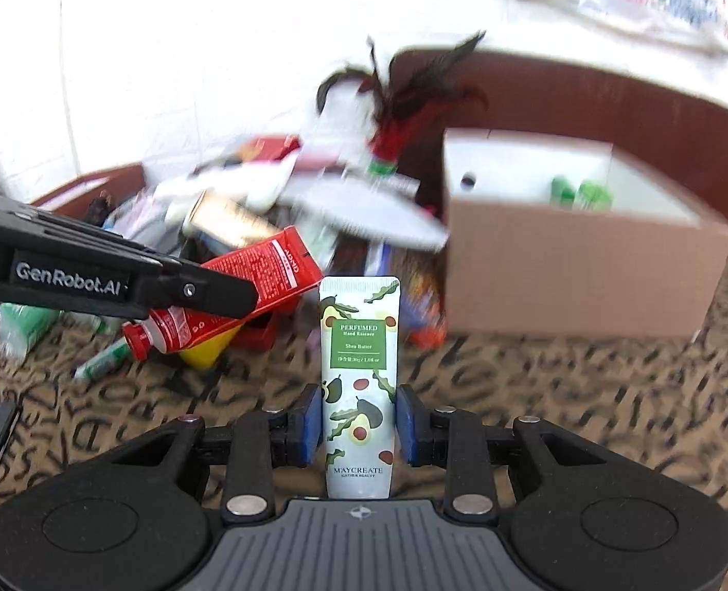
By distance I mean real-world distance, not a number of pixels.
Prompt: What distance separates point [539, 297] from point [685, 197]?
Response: Roughly 21.9 centimeters.

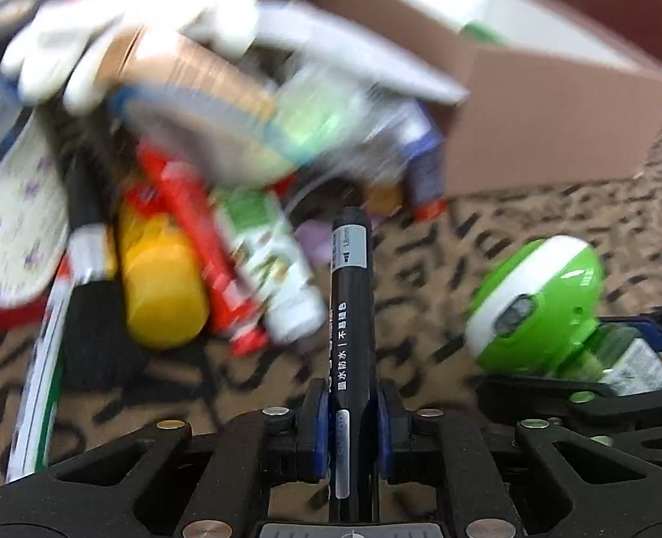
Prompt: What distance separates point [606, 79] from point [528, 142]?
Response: Roughly 8.3 centimeters.

